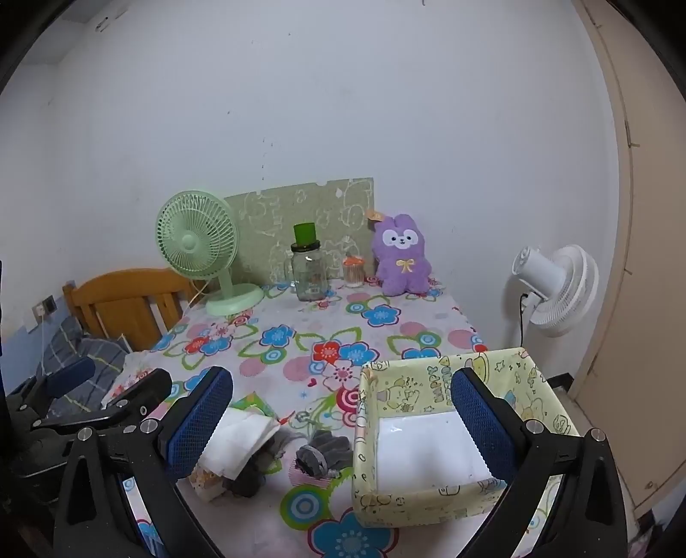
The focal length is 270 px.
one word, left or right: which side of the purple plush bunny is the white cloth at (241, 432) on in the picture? Left.
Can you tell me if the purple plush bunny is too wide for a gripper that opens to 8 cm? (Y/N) Y.
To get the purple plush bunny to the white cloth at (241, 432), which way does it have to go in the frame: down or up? Down.
